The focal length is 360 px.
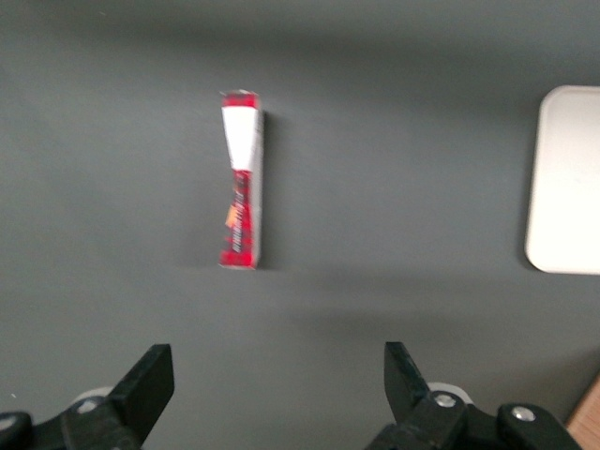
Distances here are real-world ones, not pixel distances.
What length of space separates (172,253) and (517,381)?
0.567 metres

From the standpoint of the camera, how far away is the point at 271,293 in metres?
0.553

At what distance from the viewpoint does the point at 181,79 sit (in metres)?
0.519

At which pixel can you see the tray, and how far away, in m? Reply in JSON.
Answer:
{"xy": [562, 179], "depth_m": 0.525}

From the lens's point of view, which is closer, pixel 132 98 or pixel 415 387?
pixel 415 387

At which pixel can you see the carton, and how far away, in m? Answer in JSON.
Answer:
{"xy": [242, 181], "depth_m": 0.434}

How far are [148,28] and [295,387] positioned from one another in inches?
22.64

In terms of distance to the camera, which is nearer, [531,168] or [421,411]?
[421,411]

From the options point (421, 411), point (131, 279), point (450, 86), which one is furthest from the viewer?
point (131, 279)

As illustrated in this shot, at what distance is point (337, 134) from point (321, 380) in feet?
1.233

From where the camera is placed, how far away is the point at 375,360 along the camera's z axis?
0.562 meters

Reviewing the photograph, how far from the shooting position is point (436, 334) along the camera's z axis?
21.91 inches

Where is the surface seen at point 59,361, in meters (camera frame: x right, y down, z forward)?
(-0.383, 0.207, 0.570)

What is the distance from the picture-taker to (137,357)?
1.862ft

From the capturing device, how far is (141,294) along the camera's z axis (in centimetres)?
55.6

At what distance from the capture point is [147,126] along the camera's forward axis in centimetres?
52.7

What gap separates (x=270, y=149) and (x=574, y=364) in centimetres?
56.9

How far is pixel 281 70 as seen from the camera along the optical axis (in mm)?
516

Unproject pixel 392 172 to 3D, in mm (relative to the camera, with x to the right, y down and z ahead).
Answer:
(131, -83, 530)
